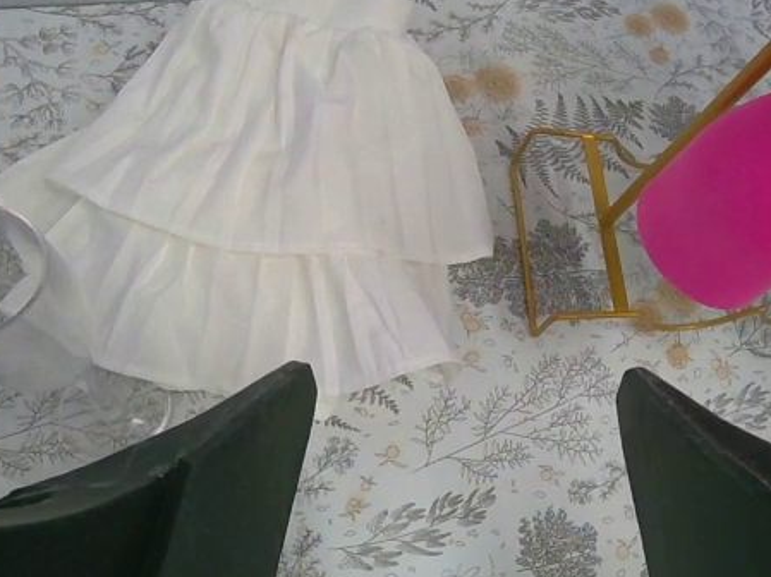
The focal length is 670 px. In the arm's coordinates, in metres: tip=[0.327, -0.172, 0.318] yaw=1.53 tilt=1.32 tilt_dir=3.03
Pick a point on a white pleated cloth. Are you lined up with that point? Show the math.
White pleated cloth: pixel (270, 203)
Spot straight below the gripper: (347, 525)
Error right in the picture: about -0.069 m
Error up in the picture: about 0.194 m
Picture right, in the arm's axes = (cos(yaw), sin(yaw)) = (cos(1.53), sin(1.53)) = (0.041, 0.999)
Picture up, in the arm's axes = (-sin(yaw), cos(yaw)) = (-0.999, 0.041)
Move = error right * picture right + error up * picture up = -0.069 * (0.041, 0.999) + 0.194 * (-0.999, 0.041) = (-0.197, -0.061) m
Target = tip + move = (0.327, -0.172) + (-0.197, -0.061) = (0.130, -0.233) m
Distance to move = sqrt((-0.197)^2 + (-0.061)^2) = 0.206 m
Lined up (within 0.02 m)? 0.206 >= 0.02, so no
